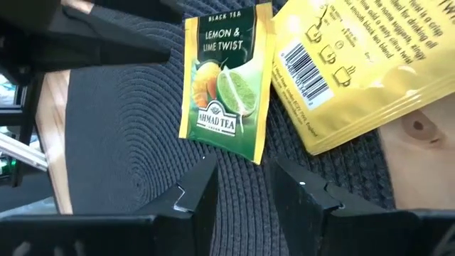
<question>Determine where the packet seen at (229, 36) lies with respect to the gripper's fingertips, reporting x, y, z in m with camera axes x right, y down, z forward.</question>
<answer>-0.008, -0.066, 0.012</answer>
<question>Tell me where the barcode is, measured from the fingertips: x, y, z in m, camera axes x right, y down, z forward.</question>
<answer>0.027, -0.032, -0.015</answer>
